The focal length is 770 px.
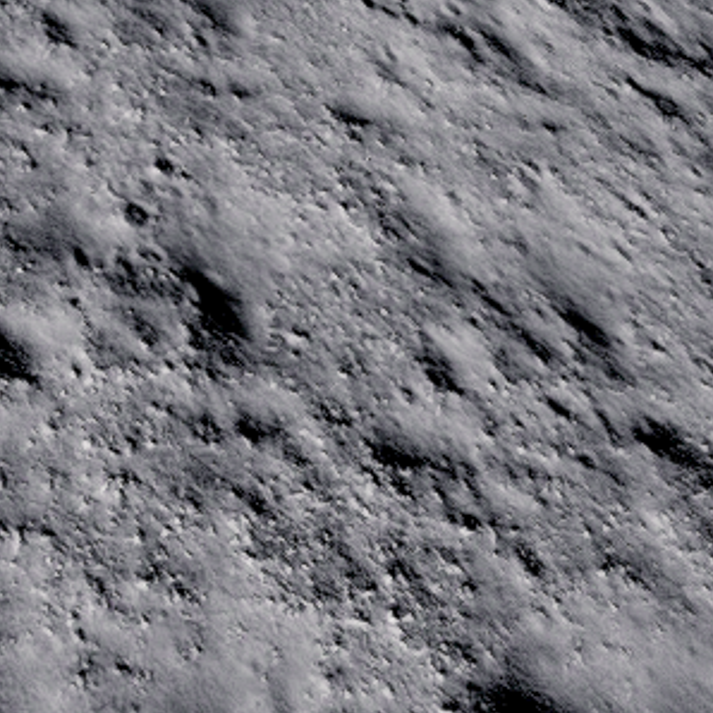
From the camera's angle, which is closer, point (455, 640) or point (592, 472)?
point (455, 640)

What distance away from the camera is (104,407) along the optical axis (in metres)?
6.78

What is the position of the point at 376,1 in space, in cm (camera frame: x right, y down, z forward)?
(29, -490, 1000)

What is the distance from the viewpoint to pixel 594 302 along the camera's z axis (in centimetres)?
902

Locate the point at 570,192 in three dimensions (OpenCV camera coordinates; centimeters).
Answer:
(262, -208, 962)

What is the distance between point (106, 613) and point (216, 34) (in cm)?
655

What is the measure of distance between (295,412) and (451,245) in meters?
2.80

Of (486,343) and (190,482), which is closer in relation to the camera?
(190,482)

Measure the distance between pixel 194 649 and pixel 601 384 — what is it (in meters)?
4.87

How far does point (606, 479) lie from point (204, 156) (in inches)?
208

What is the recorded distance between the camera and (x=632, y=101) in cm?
1069

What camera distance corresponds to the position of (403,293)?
8267 mm

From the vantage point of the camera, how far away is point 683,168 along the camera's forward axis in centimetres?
1041

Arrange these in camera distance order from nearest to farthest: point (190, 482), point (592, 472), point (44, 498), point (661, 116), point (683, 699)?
point (44, 498)
point (190, 482)
point (683, 699)
point (592, 472)
point (661, 116)

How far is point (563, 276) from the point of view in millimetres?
9039

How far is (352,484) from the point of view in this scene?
23.7 ft

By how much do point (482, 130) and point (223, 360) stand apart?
4.67m

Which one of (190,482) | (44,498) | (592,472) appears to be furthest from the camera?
(592,472)

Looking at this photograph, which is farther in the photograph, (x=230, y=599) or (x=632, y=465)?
(x=632, y=465)

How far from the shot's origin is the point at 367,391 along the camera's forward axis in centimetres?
766

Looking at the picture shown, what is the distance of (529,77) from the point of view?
10.3 metres

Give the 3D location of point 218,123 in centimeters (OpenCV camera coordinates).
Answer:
(-159, -269, 839)

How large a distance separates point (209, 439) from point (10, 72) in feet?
15.3
